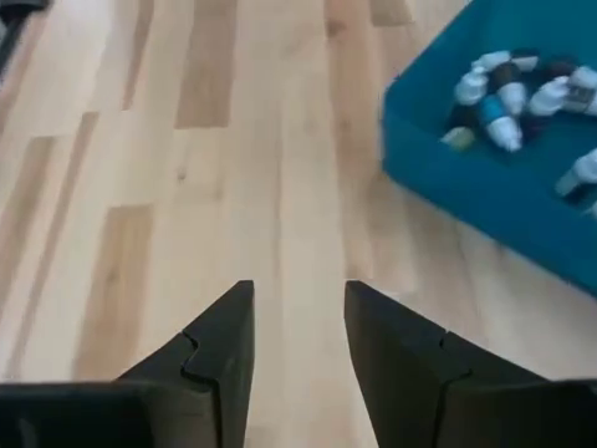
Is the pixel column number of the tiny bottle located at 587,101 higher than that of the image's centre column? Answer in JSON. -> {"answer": "yes"}
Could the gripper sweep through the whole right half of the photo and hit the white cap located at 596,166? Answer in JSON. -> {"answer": "yes"}
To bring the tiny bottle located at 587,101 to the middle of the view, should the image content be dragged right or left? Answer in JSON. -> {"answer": "left"}
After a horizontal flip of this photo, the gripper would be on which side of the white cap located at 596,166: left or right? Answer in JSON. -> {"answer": "right"}
